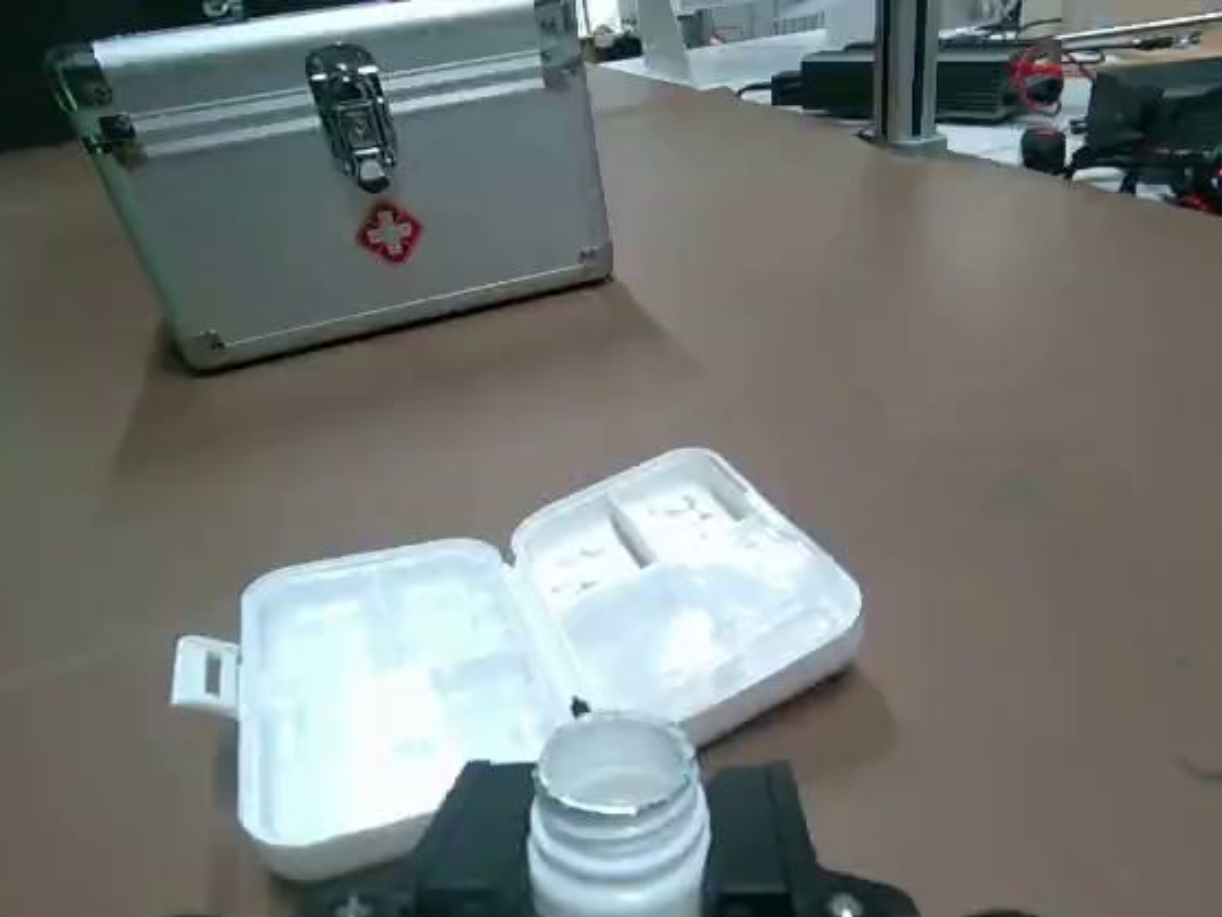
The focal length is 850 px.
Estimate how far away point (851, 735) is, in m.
0.21
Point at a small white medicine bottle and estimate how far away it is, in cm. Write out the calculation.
Position in the image: (612, 882)
Edge pixels: (532, 884), (702, 884)
Size in the image = 702 - 532 = 170 px
Actual size ≈ 2.4 cm
Distance from the camera = focal length * actual size / size in the image = 850 * 2.4 / 170 = 12.0 cm
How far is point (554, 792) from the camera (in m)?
0.12
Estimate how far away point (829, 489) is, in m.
0.31
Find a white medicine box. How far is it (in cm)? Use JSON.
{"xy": [532, 641], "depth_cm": 23.4}
